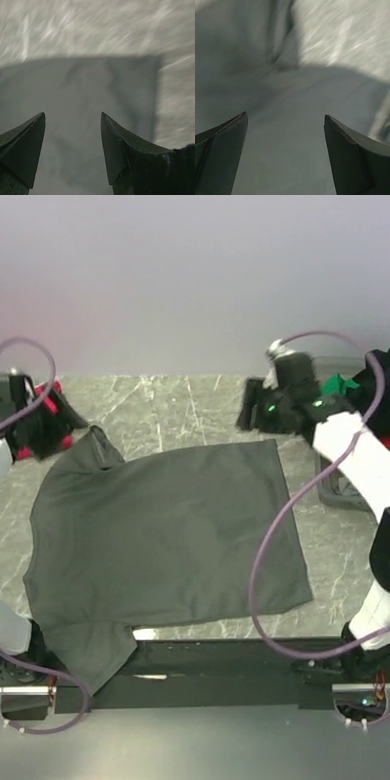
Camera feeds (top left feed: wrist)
what's the forward distance to the shirt at (66,85) from the fingertips along the gripper's axis
[1] 267 millimetres [2] 150 millimetres [3] 84 millimetres [4] 477 millimetres
2
lateral offset of the shirt at (66,85) from the gripper fingers?
left: 19 millimetres
